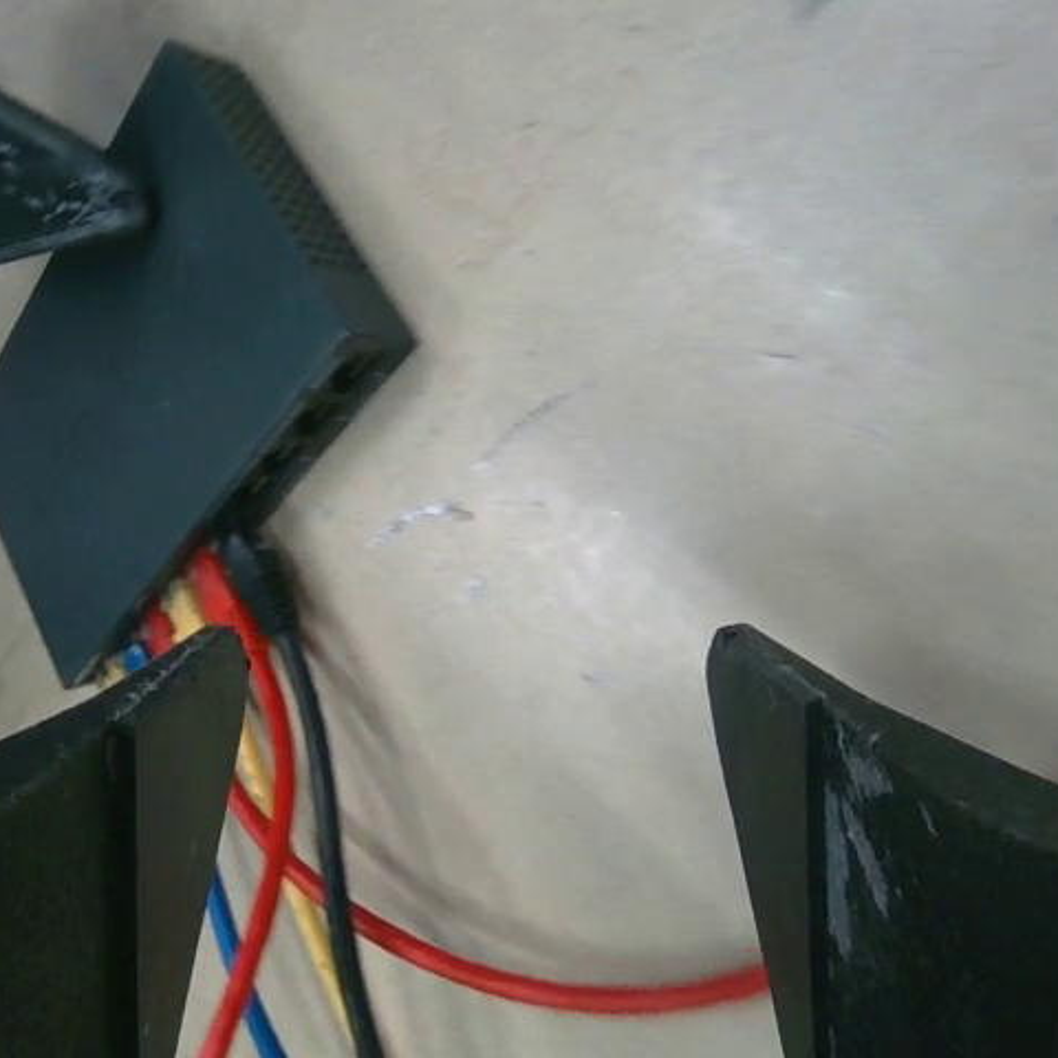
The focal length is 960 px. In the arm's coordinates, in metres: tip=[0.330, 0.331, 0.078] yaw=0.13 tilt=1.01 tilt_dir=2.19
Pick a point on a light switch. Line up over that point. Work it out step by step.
Light switch: pixel (162, 375)
Spot straight below the gripper: (656, 677)
Error right in the image ≈ -0.127 m
Error up in the image ≈ 0.073 m
Image right, in the arm's axes = (cos(yaw), sin(yaw)) = (cos(0.13), sin(0.13)) = (0.992, 0.130)
Image up, in the arm's axes = (-sin(yaw), cos(yaw)) = (-0.130, 0.992)
Move = error right · image right + error up · image up = -0.127 · (0.992, 0.130) + 0.073 · (-0.130, 0.992) = (-0.135, 0.056) m
New position = tip + move = (0.330, 0.331) + (-0.135, 0.056) = (0.195, 0.387) m
Distance to move = √((-0.135)² + 0.056²) = 0.146 m
Lined up before moving (within 0.02 m)? 0.146 ≥ 0.02, so no
